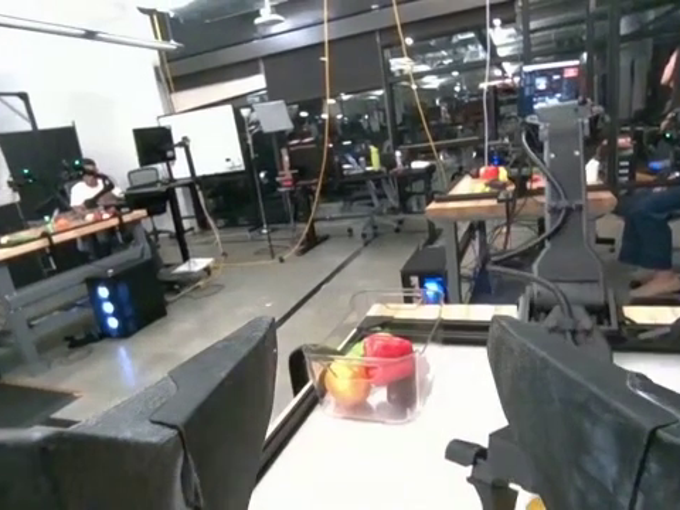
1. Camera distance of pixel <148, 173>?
3.80 meters.
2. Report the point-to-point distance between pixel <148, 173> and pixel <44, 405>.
1.97 meters.
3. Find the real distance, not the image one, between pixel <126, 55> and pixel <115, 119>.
0.74 meters.
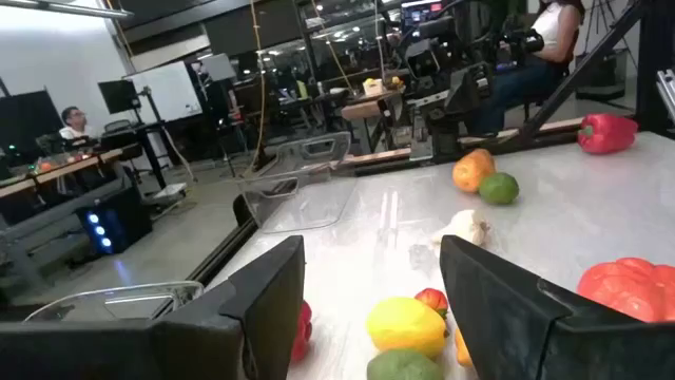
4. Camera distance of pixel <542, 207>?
0.47 meters.
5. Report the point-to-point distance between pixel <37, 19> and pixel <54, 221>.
2.84 meters.
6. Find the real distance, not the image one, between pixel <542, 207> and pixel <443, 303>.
0.25 meters.
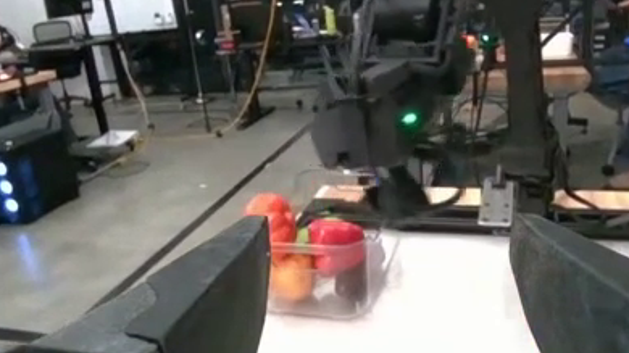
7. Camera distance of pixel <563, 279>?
0.08 meters.
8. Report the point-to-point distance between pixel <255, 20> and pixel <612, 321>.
4.38 meters.
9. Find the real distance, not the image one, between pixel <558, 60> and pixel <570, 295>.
2.19 meters.
